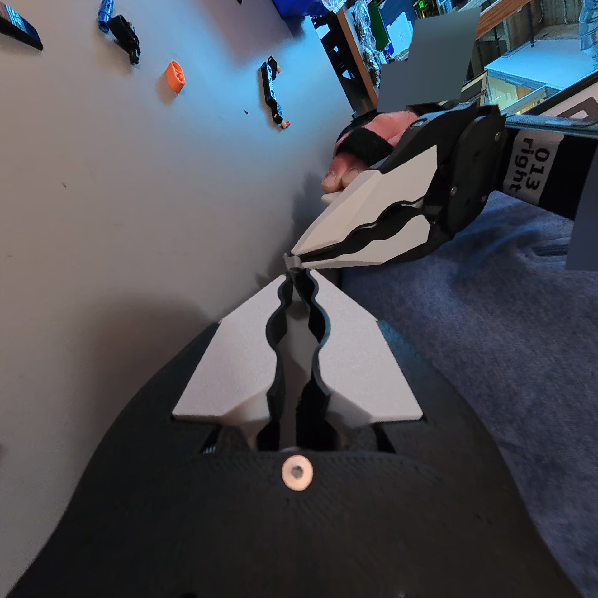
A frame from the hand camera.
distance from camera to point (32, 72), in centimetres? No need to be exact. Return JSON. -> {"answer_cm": 10}
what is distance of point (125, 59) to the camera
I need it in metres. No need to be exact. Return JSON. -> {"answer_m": 0.14}
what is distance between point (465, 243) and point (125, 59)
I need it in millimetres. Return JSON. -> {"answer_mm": 281}
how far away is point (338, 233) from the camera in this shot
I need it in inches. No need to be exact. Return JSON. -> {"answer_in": 6}
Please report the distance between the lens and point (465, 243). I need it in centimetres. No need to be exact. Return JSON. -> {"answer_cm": 23}
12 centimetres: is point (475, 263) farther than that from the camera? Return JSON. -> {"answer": true}
